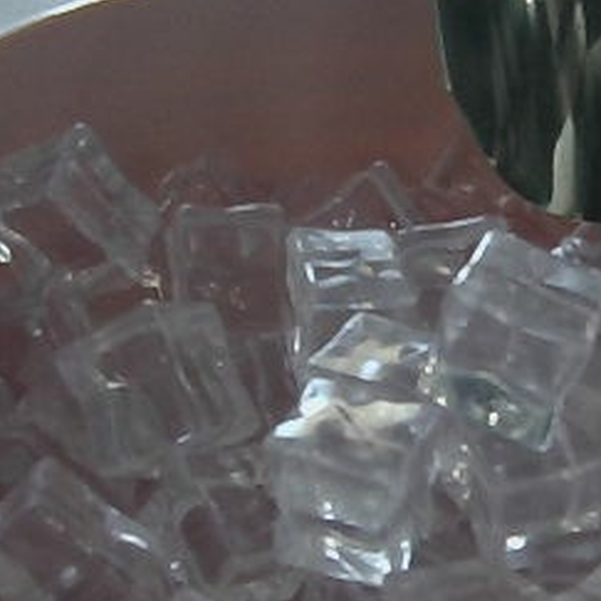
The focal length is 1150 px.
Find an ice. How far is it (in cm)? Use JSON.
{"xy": [58, 206], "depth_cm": 20.1}
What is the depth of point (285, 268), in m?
0.215
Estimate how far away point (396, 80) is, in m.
0.253
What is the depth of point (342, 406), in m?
0.188
